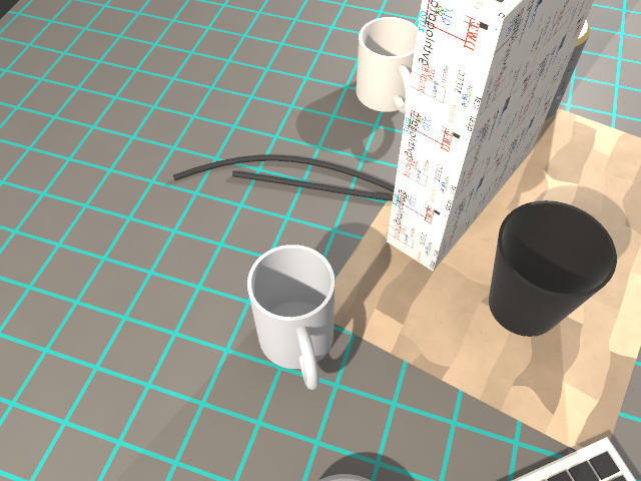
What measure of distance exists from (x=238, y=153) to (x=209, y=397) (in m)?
0.28

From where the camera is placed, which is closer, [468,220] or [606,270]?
[606,270]

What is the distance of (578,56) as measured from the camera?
623 mm

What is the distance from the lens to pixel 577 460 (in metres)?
0.47

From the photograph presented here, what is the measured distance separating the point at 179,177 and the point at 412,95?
30.0cm

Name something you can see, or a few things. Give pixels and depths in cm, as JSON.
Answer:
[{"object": "cup", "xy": [549, 263], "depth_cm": 55.0}, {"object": "mug", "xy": [293, 294], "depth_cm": 55.0}]

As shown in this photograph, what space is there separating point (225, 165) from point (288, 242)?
12.3 cm

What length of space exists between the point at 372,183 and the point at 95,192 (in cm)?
29.2

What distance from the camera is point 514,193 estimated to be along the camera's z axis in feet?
2.08

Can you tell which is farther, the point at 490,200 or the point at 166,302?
the point at 490,200

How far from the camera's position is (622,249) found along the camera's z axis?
0.59 metres

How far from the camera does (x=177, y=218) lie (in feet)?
2.04

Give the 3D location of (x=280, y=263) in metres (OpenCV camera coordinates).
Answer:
(-0.033, 0.019, 0.502)

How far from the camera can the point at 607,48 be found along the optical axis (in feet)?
2.50

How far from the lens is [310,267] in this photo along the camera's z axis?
504mm

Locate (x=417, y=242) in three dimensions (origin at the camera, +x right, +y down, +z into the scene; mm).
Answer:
(90, 1, 565)

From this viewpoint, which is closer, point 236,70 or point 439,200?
point 439,200

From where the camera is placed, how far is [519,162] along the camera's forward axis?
643mm
